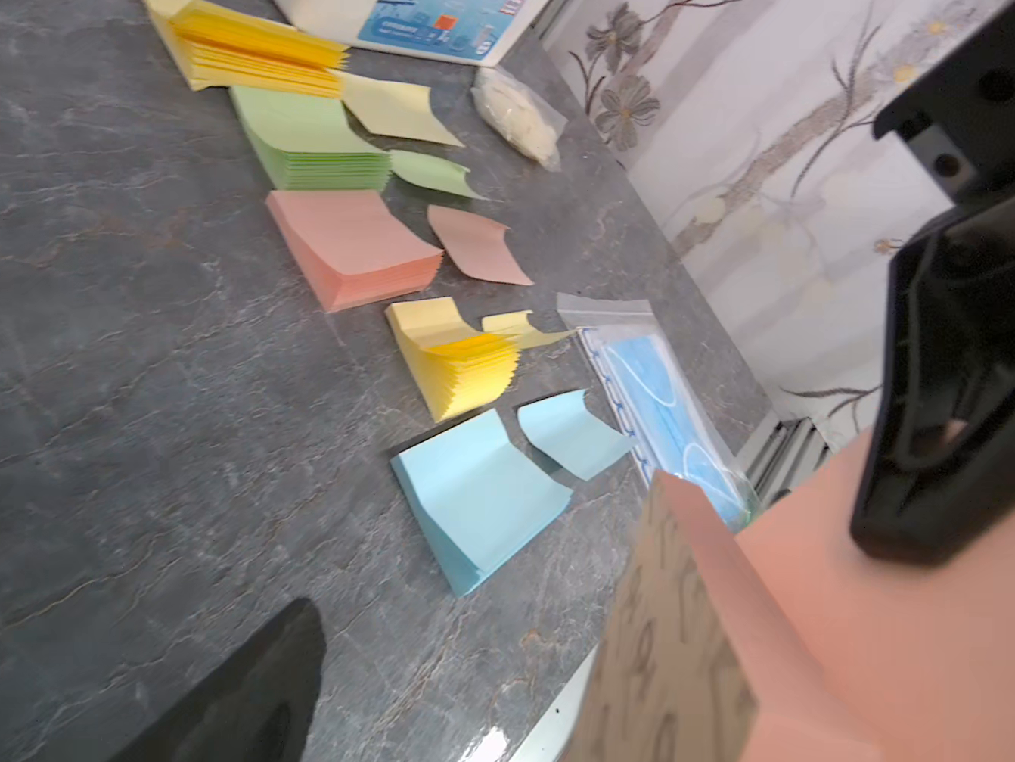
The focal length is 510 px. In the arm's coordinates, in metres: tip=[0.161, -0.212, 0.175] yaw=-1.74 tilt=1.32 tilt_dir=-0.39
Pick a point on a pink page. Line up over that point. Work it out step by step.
Pink page: at (470, 236)
Spot straight below the gripper: (257, 740)
Offset right in the picture ≈ 0.044 m
Offset up in the picture ≈ 0.319 m
Picture right, in the arm's axes = (cos(yaw), sin(yaw)) = (cos(-1.74), sin(-1.74)) = (-0.168, -0.986)
Picture up, in the arm's axes = (-sin(yaw), cos(yaw)) = (0.986, -0.168)
Move = offset right × picture right + offset up × picture up = 0.044 × (-0.168, -0.986) + 0.319 × (0.986, -0.168) = (0.307, -0.097) m
Goal = tip + move = (0.161, -0.212) + (0.307, -0.097) = (0.468, -0.309) m
Distance to move = √(0.307² + (-0.097)²) = 0.322 m
Lined up to begin with (within 0.02 m)? 0.322 ≥ 0.02, so no
